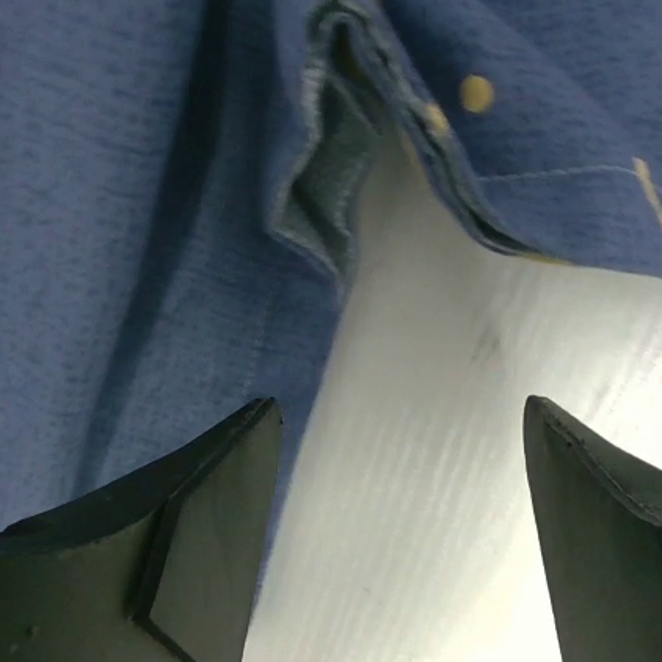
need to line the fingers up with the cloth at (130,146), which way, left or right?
Left

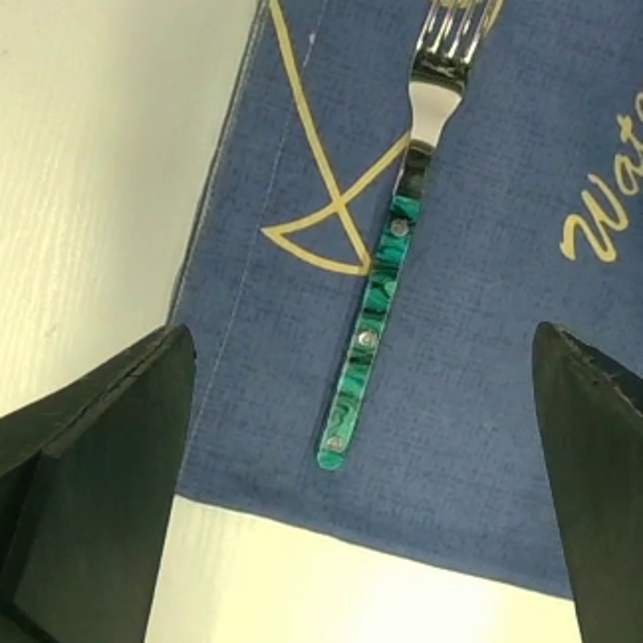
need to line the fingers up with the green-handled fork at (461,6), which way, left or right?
Right

